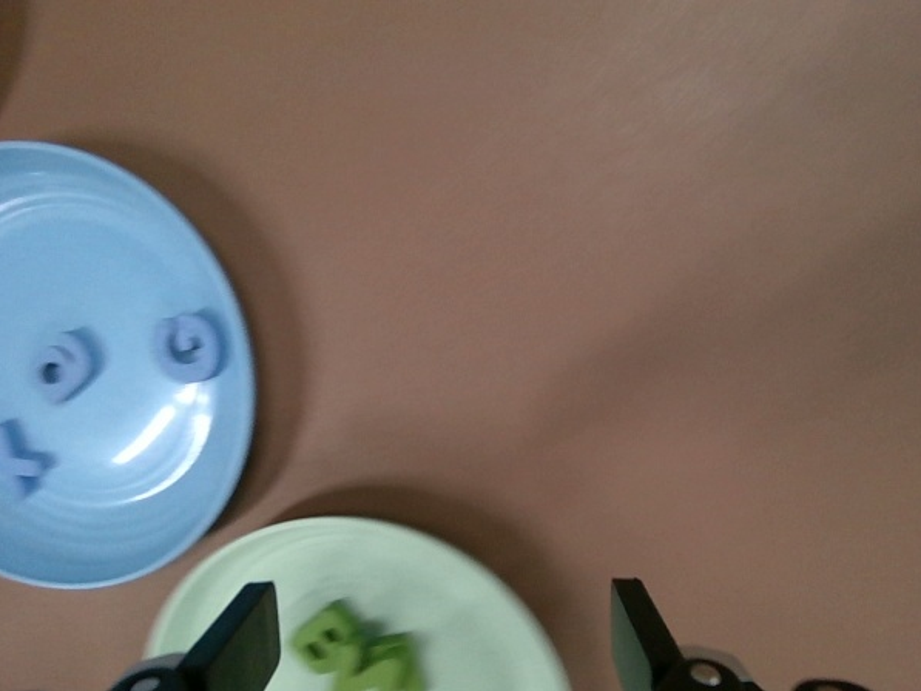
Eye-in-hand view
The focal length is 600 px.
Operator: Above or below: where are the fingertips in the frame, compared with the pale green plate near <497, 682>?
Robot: above
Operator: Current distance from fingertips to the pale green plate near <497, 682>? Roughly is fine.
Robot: 142 millimetres
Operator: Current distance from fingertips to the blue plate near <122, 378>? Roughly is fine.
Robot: 203 millimetres
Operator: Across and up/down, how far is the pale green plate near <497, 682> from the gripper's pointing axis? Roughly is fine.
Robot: right: 18 millimetres / down: 97 millimetres
